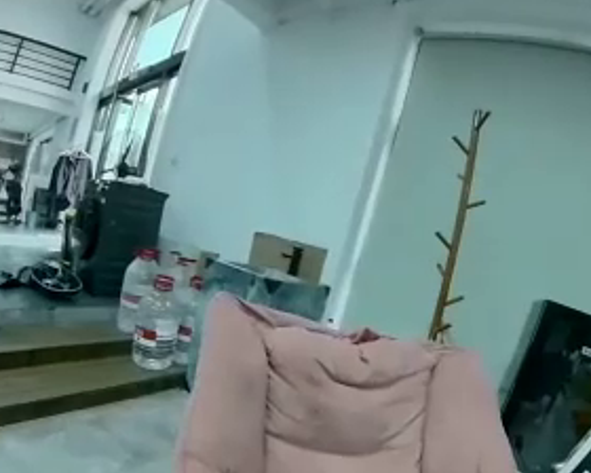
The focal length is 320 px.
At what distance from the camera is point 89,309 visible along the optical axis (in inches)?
71.07

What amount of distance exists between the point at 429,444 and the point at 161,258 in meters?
2.192

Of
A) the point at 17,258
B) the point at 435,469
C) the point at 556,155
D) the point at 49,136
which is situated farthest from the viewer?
the point at 49,136

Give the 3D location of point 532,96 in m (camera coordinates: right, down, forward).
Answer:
(1.249, -0.846, 1.520)

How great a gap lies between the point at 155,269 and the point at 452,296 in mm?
1733

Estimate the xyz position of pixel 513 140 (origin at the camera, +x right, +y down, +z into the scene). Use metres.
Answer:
(1.132, -0.573, 1.542)

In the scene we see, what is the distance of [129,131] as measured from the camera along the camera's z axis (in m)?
4.116

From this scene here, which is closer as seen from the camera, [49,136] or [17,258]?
[17,258]

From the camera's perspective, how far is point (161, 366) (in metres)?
1.671

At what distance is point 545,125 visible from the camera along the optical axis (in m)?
1.457

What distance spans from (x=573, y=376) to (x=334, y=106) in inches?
73.55

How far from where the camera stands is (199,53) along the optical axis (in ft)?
9.982

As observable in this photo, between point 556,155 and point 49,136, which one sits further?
point 49,136

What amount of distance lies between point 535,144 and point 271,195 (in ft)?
5.170

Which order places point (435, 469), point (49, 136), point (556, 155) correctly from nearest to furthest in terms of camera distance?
point (435, 469)
point (556, 155)
point (49, 136)

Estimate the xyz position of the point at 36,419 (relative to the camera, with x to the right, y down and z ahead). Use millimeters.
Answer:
(-1174, 715, 1029)

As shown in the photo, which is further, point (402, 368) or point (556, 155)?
point (556, 155)

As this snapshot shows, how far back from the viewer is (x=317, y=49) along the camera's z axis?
2.188m

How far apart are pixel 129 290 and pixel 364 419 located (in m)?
1.779

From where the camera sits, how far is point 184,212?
2.731 meters

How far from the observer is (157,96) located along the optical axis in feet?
12.771

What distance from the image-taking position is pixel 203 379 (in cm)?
41.1

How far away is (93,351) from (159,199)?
49.33 inches
